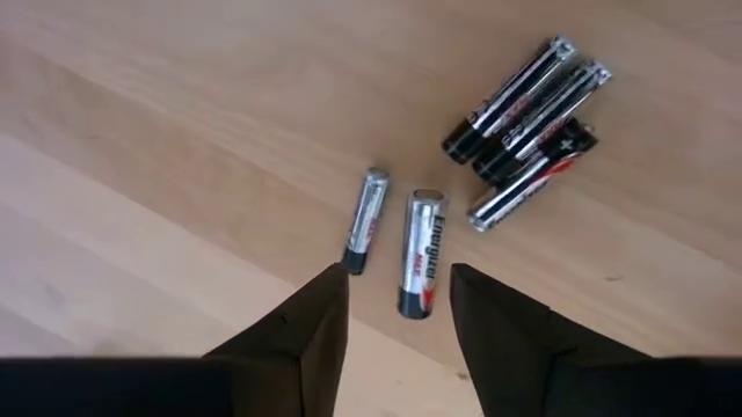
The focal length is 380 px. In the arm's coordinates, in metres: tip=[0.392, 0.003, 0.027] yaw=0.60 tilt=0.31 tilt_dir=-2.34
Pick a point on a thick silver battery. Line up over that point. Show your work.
Thick silver battery: at (423, 251)
Spot straight below the gripper: (422, 245)
Error right in the picture: about 0.001 m
Error up in the picture: about -0.003 m
Picture right, in the arm's axes = (cos(yaw), sin(yaw)) = (cos(0.60), sin(0.60)) = (0.825, 0.565)
Picture up, in the arm's axes = (-sin(yaw), cos(yaw)) = (-0.565, 0.825)
Move = error right * picture right + error up * picture up = 0.001 * (0.825, 0.565) + (-0.003) * (-0.565, 0.825) = (0.003, -0.002) m
Target = tip + move = (0.392, 0.003) + (0.003, -0.002) = (0.395, 0.001) m
Distance to move = sqrt(0.003^2 + (-0.002)^2) = 0.004 m
Already lined up (within 0.02 m)? 0.004 < 0.02, so yes
